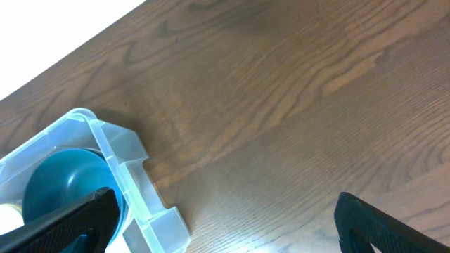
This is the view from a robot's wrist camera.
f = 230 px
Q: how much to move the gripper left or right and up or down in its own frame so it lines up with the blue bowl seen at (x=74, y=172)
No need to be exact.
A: 254 mm to the left, 160 mm down.
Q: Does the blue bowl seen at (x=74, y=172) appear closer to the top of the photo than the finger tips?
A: Yes.
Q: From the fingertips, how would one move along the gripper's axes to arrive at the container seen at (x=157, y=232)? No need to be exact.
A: 89 mm to the left, 186 mm down, 146 mm forward.
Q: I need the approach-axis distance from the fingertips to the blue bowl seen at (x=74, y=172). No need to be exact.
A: About 242 mm.
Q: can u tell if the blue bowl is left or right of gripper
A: Left.
